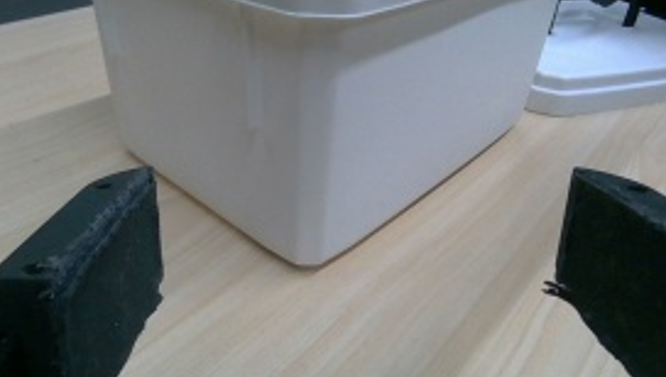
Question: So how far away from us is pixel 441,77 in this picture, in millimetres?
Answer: about 243 millimetres

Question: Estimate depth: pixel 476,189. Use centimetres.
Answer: about 30 centimetres

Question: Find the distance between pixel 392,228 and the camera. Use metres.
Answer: about 0.27 metres

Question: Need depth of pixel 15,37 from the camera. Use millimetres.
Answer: about 455 millimetres

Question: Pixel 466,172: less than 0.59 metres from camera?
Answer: yes

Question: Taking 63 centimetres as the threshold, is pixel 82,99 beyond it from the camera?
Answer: no

